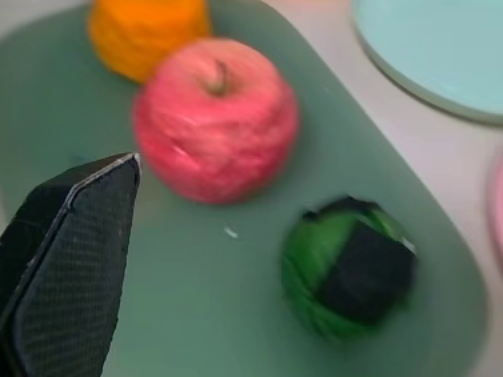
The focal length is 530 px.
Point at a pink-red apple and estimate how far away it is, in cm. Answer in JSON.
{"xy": [215, 113], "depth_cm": 23.5}
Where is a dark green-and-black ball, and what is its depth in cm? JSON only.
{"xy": [348, 257], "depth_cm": 21.9}
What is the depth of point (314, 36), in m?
0.392
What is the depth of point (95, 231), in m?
0.078
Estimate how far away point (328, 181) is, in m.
0.307
